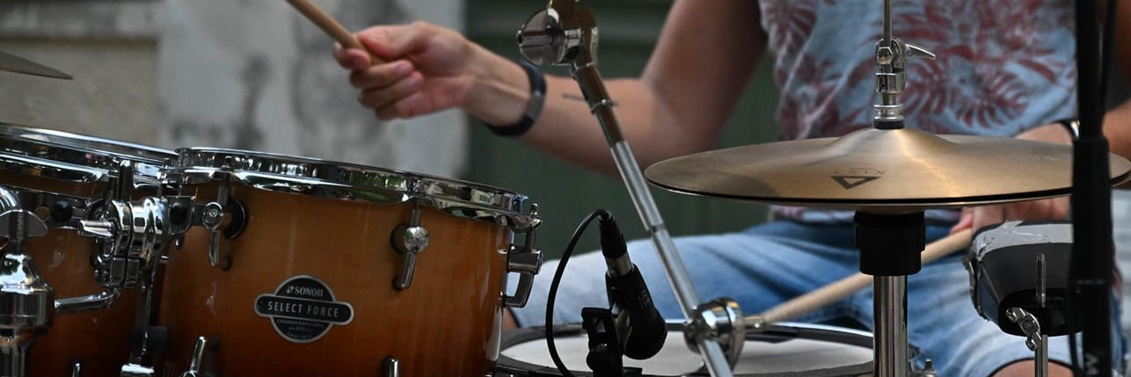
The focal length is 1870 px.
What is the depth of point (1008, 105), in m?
1.727
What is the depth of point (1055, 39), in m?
1.736
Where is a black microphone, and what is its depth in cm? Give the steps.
Position in the image: (630, 294)
Endpoints: (603, 214), (652, 356)
Apparent span = sqrt((652 - 603)^2 + (356 - 214)^2) = 150 px
Real span: about 10.4 cm
Distance from the camera = focal length * real span / apparent span = 1870 * 10.4 / 150 = 129.7 cm
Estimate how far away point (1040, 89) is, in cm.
173.2
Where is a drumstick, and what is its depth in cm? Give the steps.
Position in the image: (855, 281)
Endpoints: (764, 320), (968, 236)
Apparent span = sqrt((968 - 764)^2 + (320 - 236)^2) = 221 px
Real span: about 18.7 cm
Distance from the camera = focal length * real span / apparent span = 1870 * 18.7 / 221 = 158.2 cm
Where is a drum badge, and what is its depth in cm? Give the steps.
Position in the image: (303, 309)
Endpoints: (256, 305), (352, 313)
Apparent span = sqrt((352 - 256)^2 + (313 - 305)^2) = 96 px
Real span: about 6.9 cm
Distance from the camera = focal length * real span / apparent span = 1870 * 6.9 / 96 = 134.4 cm
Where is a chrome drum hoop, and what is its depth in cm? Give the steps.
Position in the image: (350, 184)
Endpoints: (180, 161), (540, 221)
Apparent span = sqrt((540 - 180)^2 + (221 - 161)^2) = 365 px
Real span: about 26.2 cm
Distance from the camera = focal length * real span / apparent span = 1870 * 26.2 / 365 = 134.2 cm
